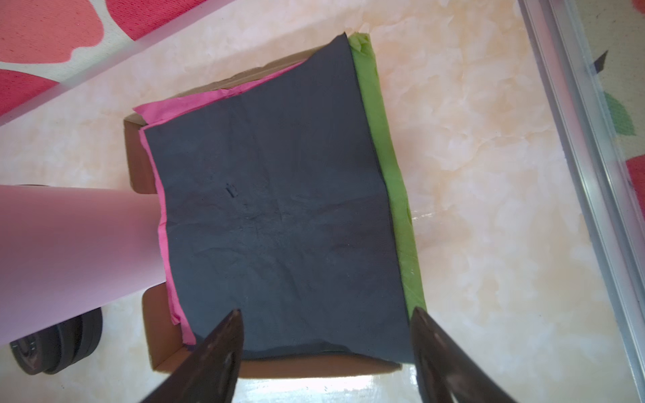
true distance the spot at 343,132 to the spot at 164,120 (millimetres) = 164
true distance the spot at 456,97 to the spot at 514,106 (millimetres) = 43
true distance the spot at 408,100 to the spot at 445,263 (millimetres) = 133
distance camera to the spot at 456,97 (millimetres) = 187
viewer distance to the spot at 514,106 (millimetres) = 178
